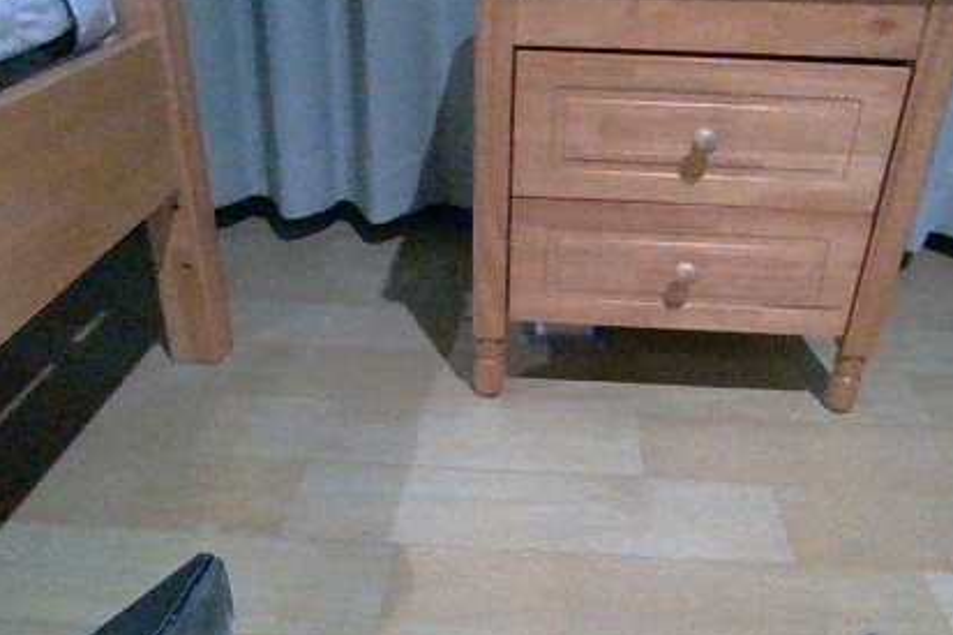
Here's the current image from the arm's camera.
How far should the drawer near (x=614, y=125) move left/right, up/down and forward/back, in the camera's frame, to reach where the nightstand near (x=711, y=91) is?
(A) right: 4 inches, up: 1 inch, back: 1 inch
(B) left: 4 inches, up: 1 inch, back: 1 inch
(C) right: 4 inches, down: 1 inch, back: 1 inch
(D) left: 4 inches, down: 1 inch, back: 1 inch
A
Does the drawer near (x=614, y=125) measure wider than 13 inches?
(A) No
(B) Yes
A
